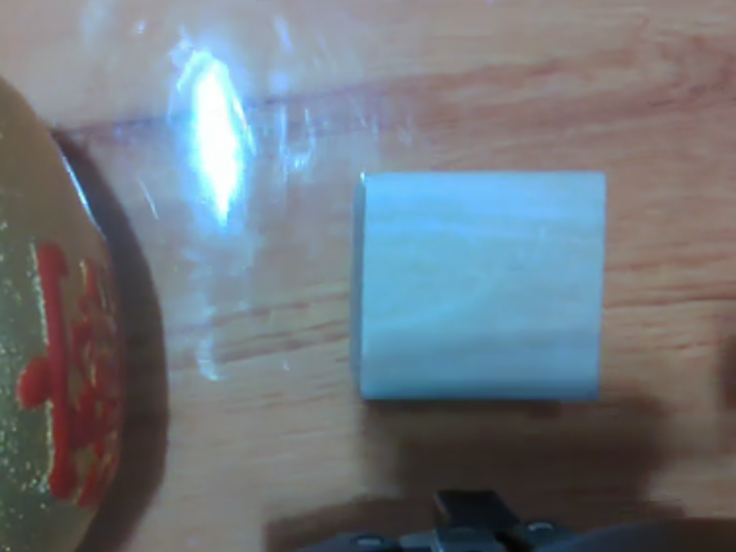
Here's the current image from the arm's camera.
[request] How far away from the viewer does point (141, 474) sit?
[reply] about 268 mm
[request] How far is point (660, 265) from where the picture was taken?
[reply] about 282 mm
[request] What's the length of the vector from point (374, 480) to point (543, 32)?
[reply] about 149 mm
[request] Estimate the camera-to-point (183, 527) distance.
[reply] about 268 mm
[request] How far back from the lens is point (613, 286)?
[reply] about 281 mm
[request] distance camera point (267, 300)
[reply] about 273 mm
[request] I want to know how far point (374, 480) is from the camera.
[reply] about 273 mm
